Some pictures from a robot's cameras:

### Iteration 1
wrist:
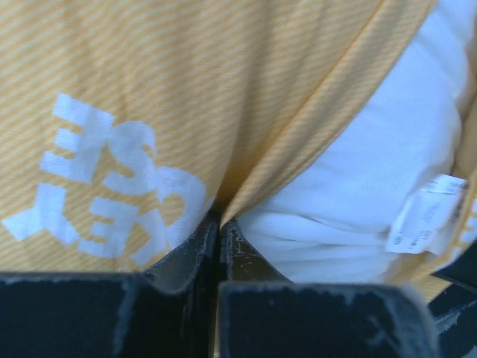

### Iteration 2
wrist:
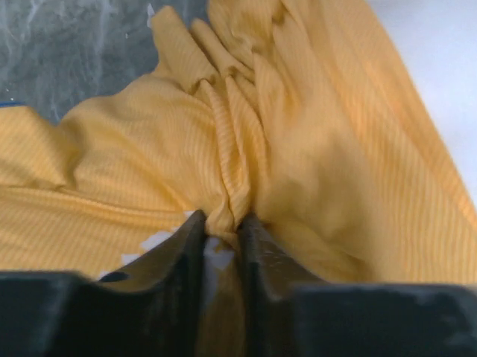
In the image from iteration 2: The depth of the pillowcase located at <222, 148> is 15.4 centimetres.
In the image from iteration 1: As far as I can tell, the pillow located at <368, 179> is 15.3 centimetres from the camera.
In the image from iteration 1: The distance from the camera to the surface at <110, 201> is 11.1 centimetres.
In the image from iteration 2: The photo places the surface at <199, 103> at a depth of 17.3 centimetres.
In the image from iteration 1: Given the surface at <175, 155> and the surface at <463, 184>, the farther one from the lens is the surface at <463, 184>.
